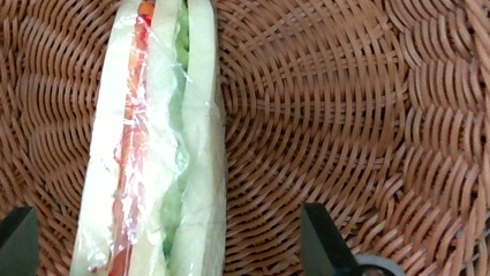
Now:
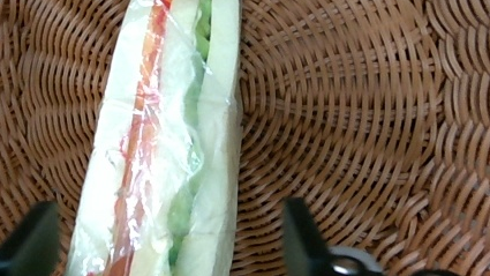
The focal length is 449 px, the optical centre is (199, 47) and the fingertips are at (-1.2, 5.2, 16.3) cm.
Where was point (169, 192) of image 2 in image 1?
[160, 190]
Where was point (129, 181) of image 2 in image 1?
[124, 184]
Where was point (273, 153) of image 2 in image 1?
[258, 149]
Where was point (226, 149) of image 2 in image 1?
[209, 148]
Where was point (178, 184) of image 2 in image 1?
[167, 182]
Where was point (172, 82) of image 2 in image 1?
[157, 92]
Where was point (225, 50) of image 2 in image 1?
[203, 58]
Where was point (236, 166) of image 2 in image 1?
[222, 164]
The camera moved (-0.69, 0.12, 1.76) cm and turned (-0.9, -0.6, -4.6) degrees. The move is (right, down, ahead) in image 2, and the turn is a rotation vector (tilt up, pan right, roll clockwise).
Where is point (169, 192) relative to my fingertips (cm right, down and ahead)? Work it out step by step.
Match in image 1: (160, 190)
Lens distortion: small
With the camera's turn undone = (160, 190) rotated by (0.9, 0.6, 4.6) degrees = (154, 179)
Disparity in x = 154 - 169 = -15 px
Pixels from centre = 154 - 199 = -45 px
Depth = (focal length * move right - pixels from centre * move ahead) / disparity = (449 * (-0.69) - (-45) * 1.76) / (-15) = (-309.81 - (-79.2)) / (-15) = -230.61 / (-15) = 15.4 cm
Right of the camera = (x - centre x) * depth / focal length = (169 - 199) * 15.4 / 449 = -1.0 cm
Down from the camera = (y - centre y) * depth / focal length = (192 - 47) * 15.4 / 449 = 5.0 cm
From the fingertips = (right, down, depth) - fingertips = (-1.0, 5.0, 15.4) - (-1.2, 5.2, 16.3) = (0.2, -0.2, -0.9) cm
Between the fingers? yes
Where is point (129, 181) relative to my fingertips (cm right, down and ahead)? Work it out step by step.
Match in image 1: (124, 184)
Lens distortion: small
With the camera's turn undone = (124, 184) rotated by (0.9, 0.6, 4.6) degrees = (119, 170)
Disparity in y = 170 - 181 = -11 px
Pixels from centre = 170 - 47 = 123 px
Depth = (focal length * move down - pixels from centre * move ahead) / disparity = (449 * 0.12 - 123 * 1.76) / (-11) = (53.88 - 216.48) / (-11) = -162.6 / (-11) = 14.8 cm
Right of the camera = (x - centre x) * depth / focal length = (129 - 199) * 14.8 / 449 = -2.3 cm
Down from the camera = (y - centre y) * depth / focal length = (181 - 47) * 14.8 / 449 = 4.4 cm
From the fingertips = (right, down, depth) - fingertips = (-2.3, 4.4, 14.8) - (-1.2, 5.2, 16.3) = (-1.1, -0.8, -1.5) cm
Between the fingers? maybe
